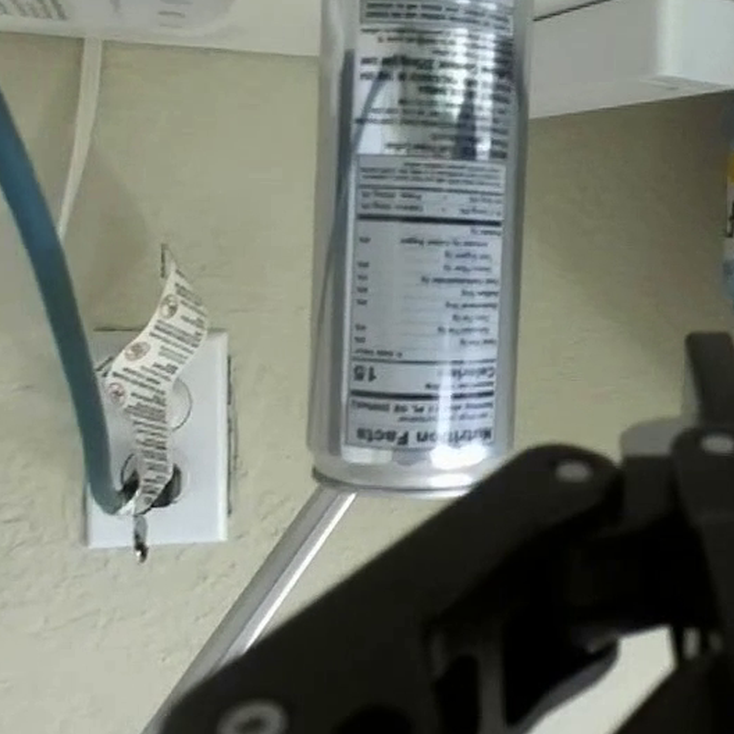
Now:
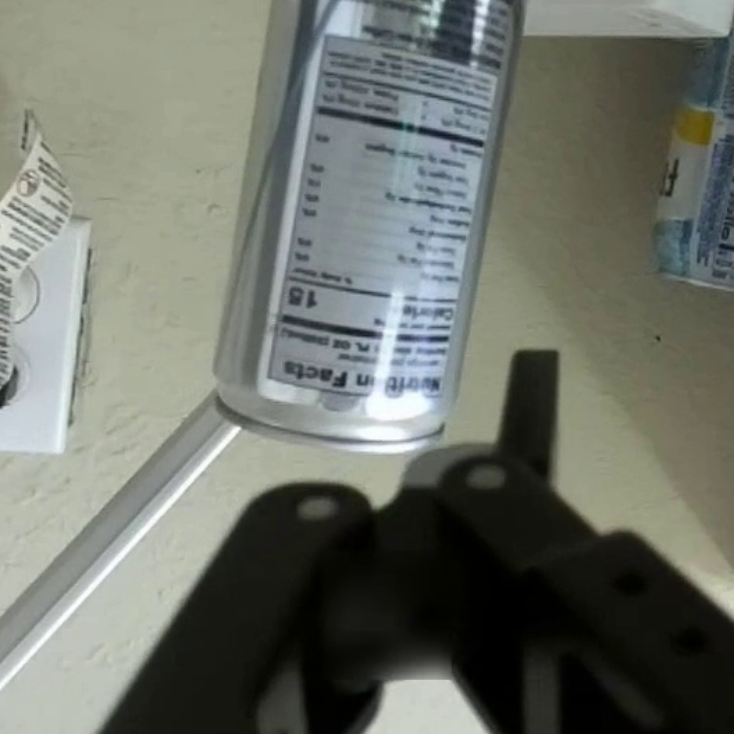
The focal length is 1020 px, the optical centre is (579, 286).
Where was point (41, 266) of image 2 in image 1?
[189, 376]
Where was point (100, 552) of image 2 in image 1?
[251, 616]
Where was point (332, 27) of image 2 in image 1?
[362, 147]
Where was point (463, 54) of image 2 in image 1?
[471, 152]
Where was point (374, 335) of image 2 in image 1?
[429, 398]
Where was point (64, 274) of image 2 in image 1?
[210, 381]
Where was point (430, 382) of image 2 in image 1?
[482, 432]
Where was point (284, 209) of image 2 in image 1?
[343, 301]
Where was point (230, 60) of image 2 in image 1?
hidden
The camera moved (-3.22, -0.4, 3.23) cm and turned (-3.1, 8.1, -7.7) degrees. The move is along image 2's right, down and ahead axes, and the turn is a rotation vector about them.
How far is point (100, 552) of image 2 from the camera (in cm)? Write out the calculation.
Same point in image 1: (251, 616)
Lens distortion: small
Corrected for the turn = (251, 616) rotated by (3.1, -8.1, 7.7) degrees = (49, 516)
Shift in x = 49 - 100 = -51 px
Pixels from centre = 49 - 579 = -530 px
Depth = (focal length · move right - pixels from centre · move ahead) / shift = (1020 · (-3.22) - (-530) · 3.23) / (-51) = (-3284.4 - (-1711.9)) / (-51) = -1572.5 / (-51) = 30.8 cm
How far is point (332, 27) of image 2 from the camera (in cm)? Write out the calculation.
Same point in image 1: (362, 147)
Lens distortion: small
Corrected for the turn = (362, 147) rotated by (3.1, -8.1, 7.7) degrees = (229, 44)
Shift in x = 229 - 332 = -103 px
Pixels from centre = 229 - 579 = -350 px
Depth = (focal length · move right - pixels from centre · move ahead) / shift = (1020 · (-3.22) - (-350) · 3.23) / (-103) = (-3284.4 - (-1130.5)) / (-103) = -2153.9 / (-103) = 20.9 cm
